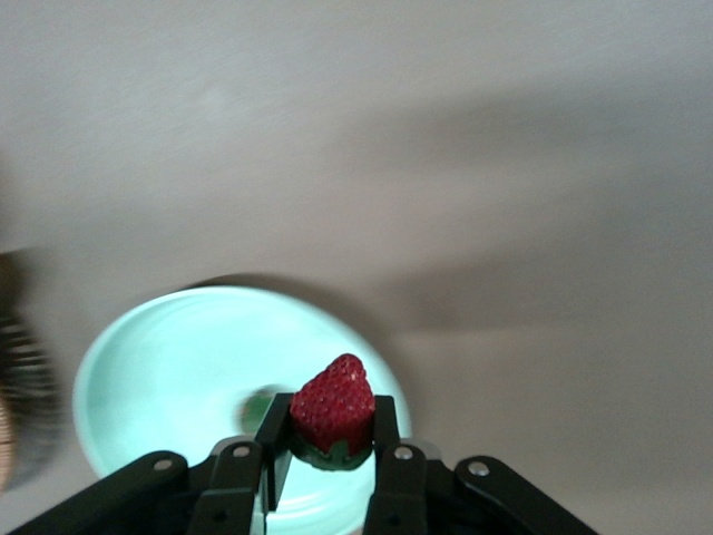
Does the strawberry at (x=332, y=409) measure less than 0.4 inches from side to side?
(A) Yes (B) No
(B) No
What's the camera depth reading for the strawberry at (x=332, y=409)?
(A) 5.5 inches (B) 9.3 inches
(A) 5.5 inches
